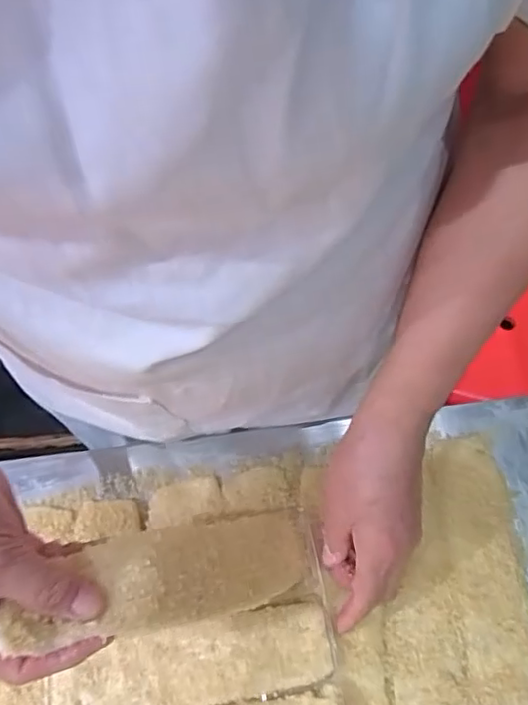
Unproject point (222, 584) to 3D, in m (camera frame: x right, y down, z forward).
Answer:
(-0.023, 0.146, 0.379)

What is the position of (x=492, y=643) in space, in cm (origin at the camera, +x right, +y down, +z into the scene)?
(16.7, 21.2, 41.5)

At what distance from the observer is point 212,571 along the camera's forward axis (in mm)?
379

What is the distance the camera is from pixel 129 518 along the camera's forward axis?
491mm

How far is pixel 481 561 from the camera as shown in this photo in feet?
1.441

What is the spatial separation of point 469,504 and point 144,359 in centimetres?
28.0

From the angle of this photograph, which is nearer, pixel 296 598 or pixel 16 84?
pixel 16 84

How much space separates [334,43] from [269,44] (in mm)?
20

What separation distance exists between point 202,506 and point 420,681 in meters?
0.209

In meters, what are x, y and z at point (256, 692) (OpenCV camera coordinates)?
(-0.003, 0.236, 0.413)

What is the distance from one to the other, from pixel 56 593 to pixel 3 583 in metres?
0.026

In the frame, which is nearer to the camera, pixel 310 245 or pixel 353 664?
pixel 310 245

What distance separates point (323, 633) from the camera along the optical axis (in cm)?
42.3

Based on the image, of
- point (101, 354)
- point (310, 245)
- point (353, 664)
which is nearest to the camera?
point (310, 245)

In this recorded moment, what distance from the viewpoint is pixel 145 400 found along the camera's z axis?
40.1 centimetres

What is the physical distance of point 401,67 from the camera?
0.190 m

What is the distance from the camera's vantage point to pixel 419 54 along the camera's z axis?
18.9 cm

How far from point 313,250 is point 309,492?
0.891ft

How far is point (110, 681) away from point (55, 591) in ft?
0.456

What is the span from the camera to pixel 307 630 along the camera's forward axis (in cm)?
42.4

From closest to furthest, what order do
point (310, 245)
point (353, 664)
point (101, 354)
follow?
point (310, 245) → point (101, 354) → point (353, 664)

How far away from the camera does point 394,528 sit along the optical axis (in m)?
0.379
